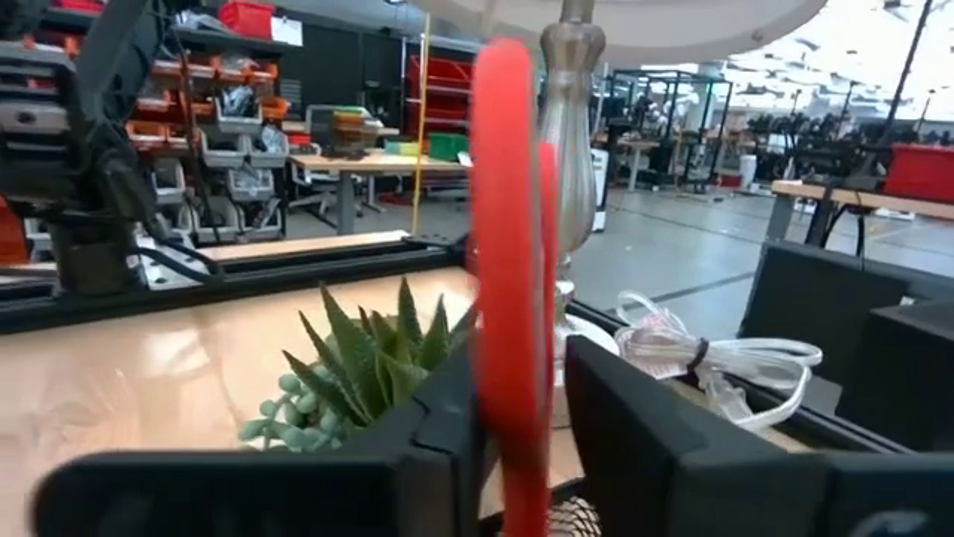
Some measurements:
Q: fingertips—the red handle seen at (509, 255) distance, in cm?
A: 4.5 cm
